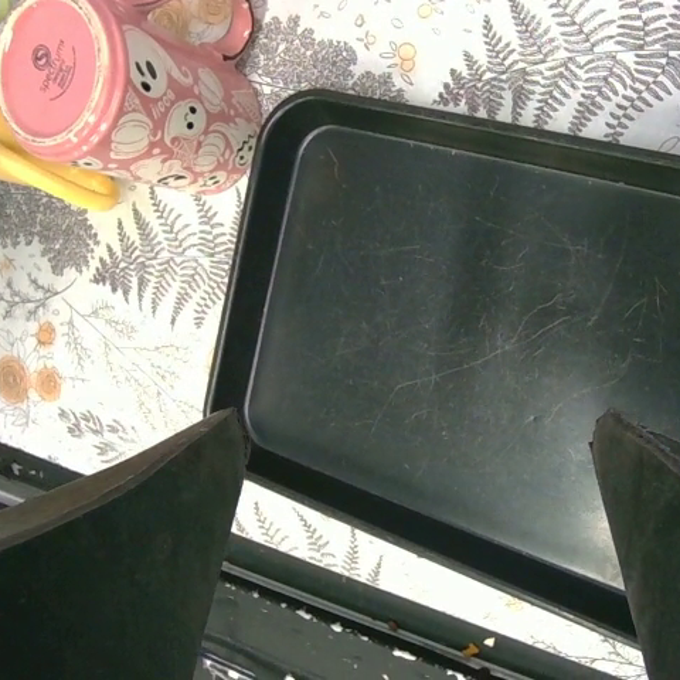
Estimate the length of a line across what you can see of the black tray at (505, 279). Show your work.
Physical size ~ 23.9 cm
Edge pixels: (512, 590), (600, 143)
Size in the image = sqrt((600 - 512)**2 + (590 - 143)**2) = 456 px
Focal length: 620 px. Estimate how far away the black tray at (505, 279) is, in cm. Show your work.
Depth = focal length * physical size / size in the image = 620 * 23.9 / 456 = 32.5 cm
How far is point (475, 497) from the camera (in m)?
0.362
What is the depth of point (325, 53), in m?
0.372
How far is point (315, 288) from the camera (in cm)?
38.7
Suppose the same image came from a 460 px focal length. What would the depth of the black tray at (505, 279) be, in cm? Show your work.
Depth = focal length * physical size / size in the image = 460 * 23.9 / 456 = 24.1 cm
